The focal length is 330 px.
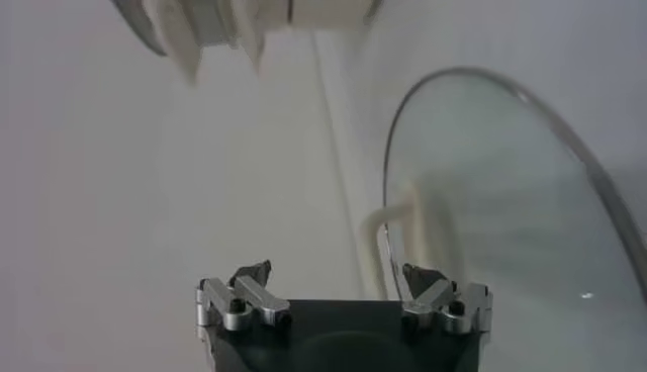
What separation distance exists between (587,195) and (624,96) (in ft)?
0.152

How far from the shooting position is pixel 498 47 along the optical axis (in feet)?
0.629

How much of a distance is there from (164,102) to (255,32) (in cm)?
39.9

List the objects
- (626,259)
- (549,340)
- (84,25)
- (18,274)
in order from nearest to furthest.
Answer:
(626,259)
(549,340)
(18,274)
(84,25)

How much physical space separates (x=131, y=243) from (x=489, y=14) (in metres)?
0.600

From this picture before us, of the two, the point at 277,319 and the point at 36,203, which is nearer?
the point at 277,319

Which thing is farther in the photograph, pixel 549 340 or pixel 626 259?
pixel 549 340

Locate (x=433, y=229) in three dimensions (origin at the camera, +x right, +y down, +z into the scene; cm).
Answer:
(10.1, 4.0, 31.2)

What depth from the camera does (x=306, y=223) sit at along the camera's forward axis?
0.613 meters

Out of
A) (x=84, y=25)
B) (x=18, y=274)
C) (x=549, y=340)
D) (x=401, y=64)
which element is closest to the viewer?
(x=549, y=340)

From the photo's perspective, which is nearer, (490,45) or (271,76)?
(490,45)

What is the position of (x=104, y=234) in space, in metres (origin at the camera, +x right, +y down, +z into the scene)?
(-0.375, 0.079, 0.560)

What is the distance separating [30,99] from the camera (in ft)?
1.864

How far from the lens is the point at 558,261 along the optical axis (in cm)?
17.8

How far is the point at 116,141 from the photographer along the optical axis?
1.904 feet

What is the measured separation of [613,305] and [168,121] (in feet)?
2.078

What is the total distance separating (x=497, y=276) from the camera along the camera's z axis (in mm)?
229

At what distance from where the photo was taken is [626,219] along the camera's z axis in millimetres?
140

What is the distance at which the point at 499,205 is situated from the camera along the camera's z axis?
0.216 metres

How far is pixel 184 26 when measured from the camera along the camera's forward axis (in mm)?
253

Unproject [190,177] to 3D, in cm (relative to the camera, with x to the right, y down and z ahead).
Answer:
(-24.0, -1.8, 59.2)

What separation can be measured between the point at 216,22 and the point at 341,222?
0.428 m

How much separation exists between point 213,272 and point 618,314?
21.62 inches
